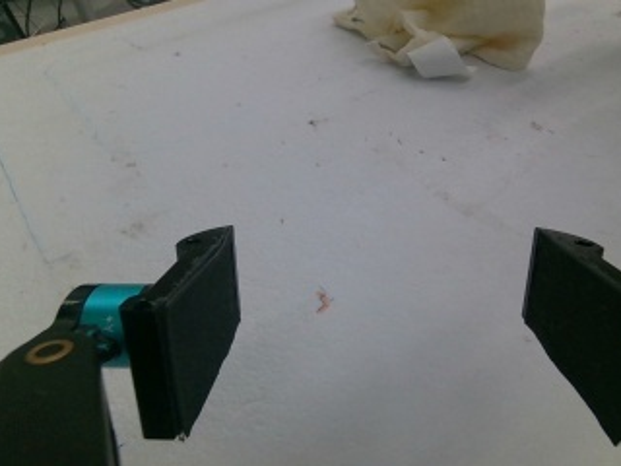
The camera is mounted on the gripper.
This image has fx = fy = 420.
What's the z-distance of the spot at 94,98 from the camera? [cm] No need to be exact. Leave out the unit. 32
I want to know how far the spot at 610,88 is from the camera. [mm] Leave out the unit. 293
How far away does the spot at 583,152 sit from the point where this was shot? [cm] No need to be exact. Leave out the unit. 25
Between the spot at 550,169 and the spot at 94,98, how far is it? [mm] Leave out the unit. 314
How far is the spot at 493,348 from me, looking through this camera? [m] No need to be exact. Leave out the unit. 0.17
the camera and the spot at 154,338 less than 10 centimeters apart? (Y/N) Y
